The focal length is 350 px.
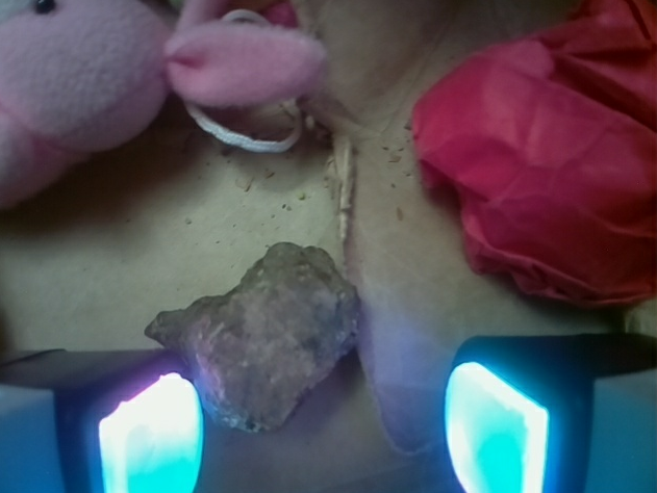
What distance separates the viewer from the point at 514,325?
7.8cm

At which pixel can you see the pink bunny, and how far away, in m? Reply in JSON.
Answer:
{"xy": [66, 89], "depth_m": 0.053}

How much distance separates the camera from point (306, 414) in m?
0.074

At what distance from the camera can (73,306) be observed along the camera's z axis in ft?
0.243

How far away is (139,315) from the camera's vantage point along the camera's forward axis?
0.075m

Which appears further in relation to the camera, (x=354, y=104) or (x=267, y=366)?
(x=354, y=104)

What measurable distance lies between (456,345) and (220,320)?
51mm

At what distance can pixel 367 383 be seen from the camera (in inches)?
3.00

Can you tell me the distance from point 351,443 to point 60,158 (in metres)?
0.086

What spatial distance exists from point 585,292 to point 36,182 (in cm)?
10.6

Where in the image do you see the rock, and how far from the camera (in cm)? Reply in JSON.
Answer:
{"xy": [262, 344], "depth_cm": 6.0}

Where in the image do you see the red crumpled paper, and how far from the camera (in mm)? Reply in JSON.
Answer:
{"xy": [545, 153], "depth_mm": 49}

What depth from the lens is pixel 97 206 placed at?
80 mm

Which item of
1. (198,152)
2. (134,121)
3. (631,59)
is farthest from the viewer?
(198,152)

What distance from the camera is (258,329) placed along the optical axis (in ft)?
0.200

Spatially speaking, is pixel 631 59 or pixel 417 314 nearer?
pixel 631 59

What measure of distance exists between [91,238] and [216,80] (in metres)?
0.049

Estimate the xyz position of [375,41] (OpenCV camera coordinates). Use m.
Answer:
(0.011, -0.049, 0.080)

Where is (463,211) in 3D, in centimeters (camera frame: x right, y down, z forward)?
(2.6, -0.7, 6.6)

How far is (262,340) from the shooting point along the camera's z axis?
0.060 m
